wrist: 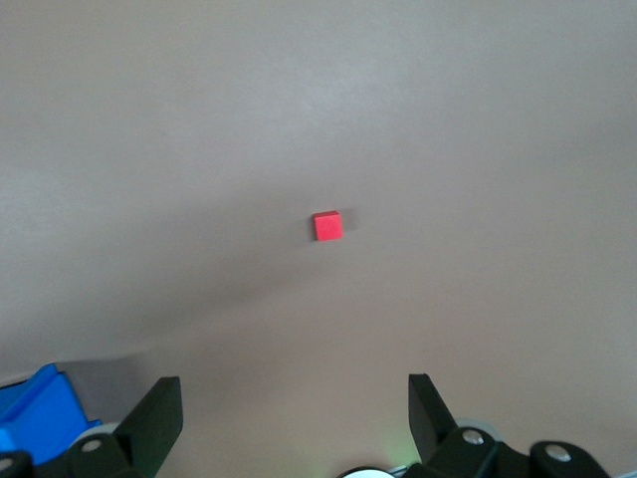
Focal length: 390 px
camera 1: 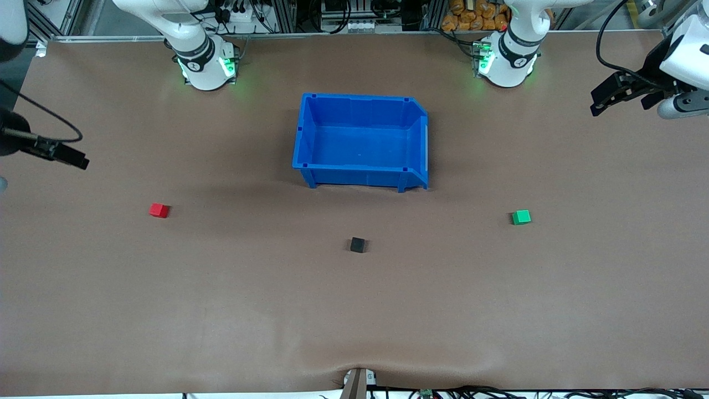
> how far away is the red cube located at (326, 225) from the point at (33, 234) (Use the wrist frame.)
Close to 42.0 centimeters.
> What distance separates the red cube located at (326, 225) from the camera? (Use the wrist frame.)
55.7 centimeters, roughly.
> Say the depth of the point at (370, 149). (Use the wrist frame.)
That's 55.8 centimeters.
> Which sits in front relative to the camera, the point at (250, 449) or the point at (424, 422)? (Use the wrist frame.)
Going with the point at (424, 422).
